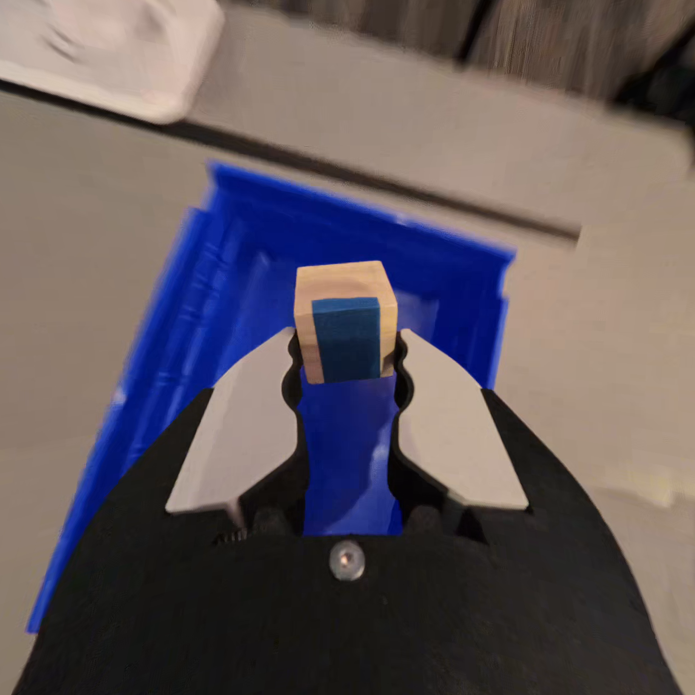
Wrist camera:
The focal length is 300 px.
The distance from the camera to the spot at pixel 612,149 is 34 centimeters.
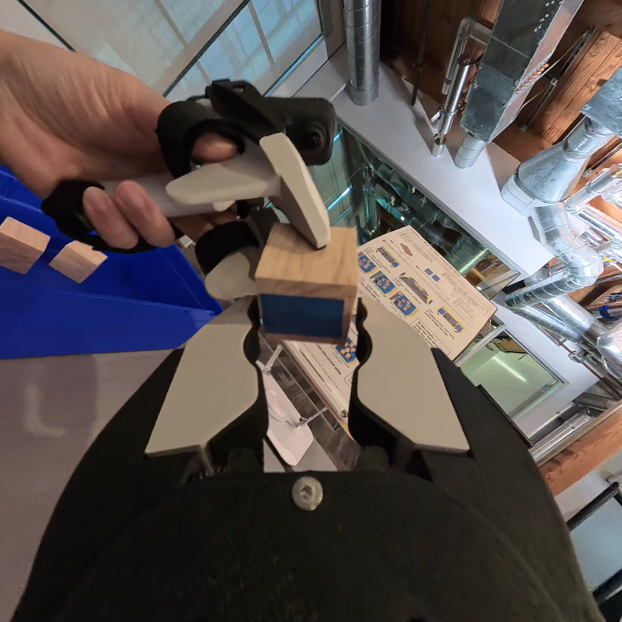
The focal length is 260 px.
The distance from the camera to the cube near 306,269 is 10 centimeters.
